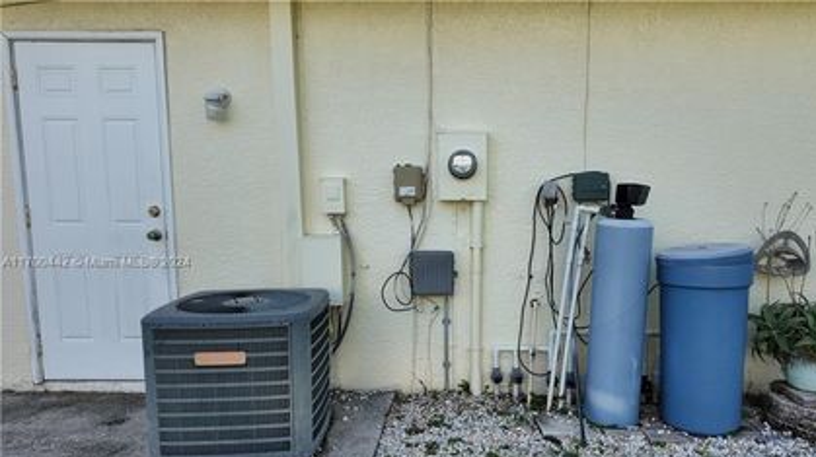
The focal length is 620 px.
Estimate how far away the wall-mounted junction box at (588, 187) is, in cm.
357.6
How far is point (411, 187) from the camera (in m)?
3.70
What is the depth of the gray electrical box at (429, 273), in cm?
374.0
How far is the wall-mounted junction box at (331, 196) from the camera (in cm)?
373.2
